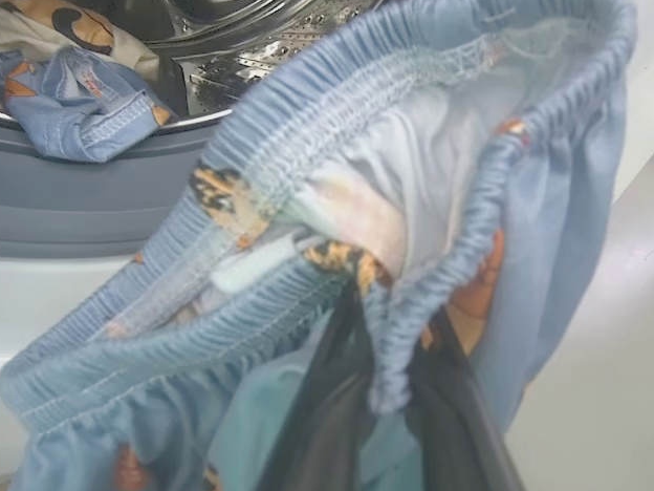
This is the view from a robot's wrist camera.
Q1. Tell me whether point (27, 144) is closer to the camera than point (634, 452). Yes or no?
A1. Yes.

Q2. Tell me whether point (632, 220) is closer to the camera than point (125, 111). Yes or no?
A2. No.

Q3. Tell me whether point (637, 307) is closer to the camera than point (58, 253). Yes or no?
A3. No.

Q4. What distance is point (581, 379) from the camera at?
A4. 683 mm.

Q5. Not the pixel distance, the real one: how far is point (58, 253) from point (581, 379)?
A5. 663 mm.

Q6. How far is point (27, 144) to point (632, 220)?
A6. 1072 mm.

